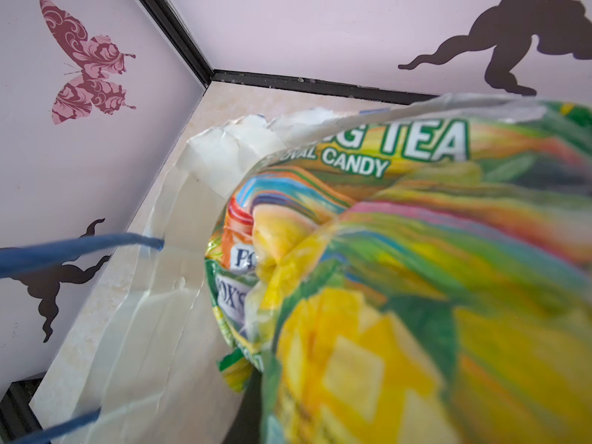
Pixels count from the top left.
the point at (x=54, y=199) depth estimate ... 0.432 m
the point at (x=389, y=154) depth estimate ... 0.071 m
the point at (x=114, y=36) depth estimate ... 0.430 m
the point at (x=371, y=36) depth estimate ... 0.377 m
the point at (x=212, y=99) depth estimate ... 0.547 m
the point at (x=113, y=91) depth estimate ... 0.456 m
